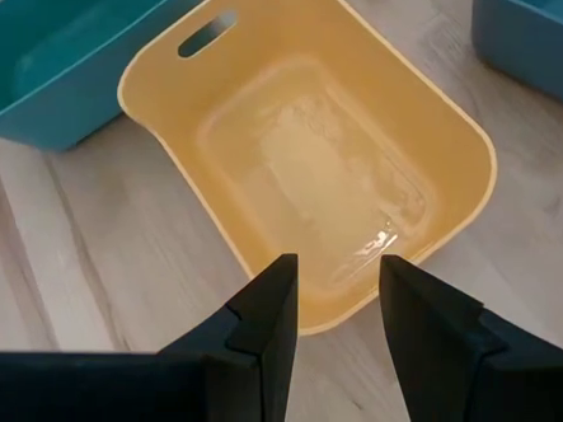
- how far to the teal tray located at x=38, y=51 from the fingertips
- Roughly 15.7 in.
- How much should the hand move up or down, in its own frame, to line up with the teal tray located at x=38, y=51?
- Up: 1.9 in.
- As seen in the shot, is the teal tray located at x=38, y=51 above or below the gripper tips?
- Above.
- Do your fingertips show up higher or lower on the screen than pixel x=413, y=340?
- Higher.
